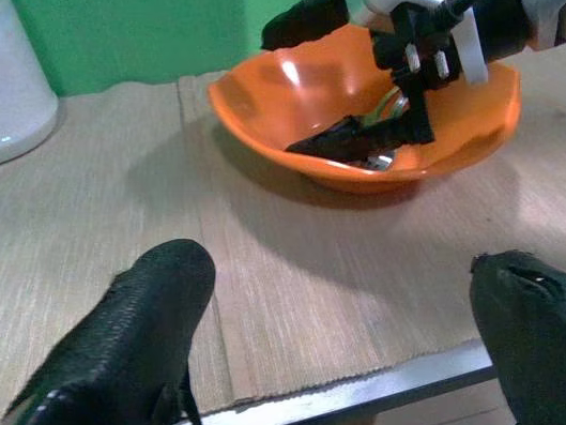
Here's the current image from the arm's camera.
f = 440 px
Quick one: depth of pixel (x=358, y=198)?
Around 285 millimeters
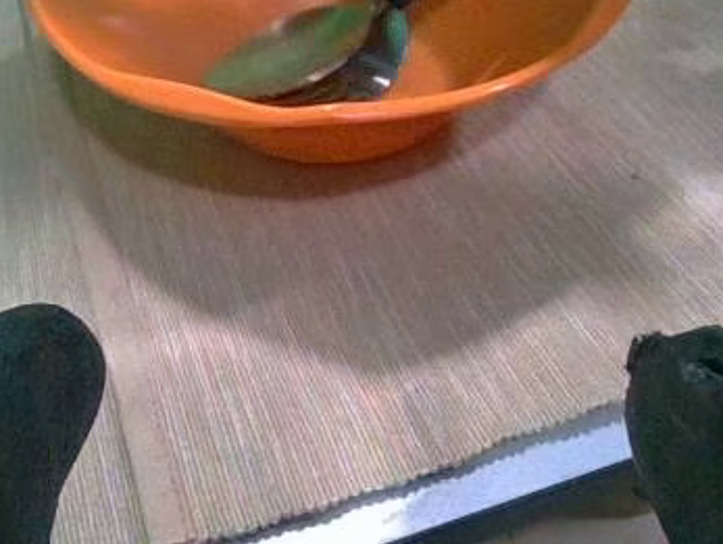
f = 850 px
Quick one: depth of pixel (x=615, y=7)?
Around 251 millimeters
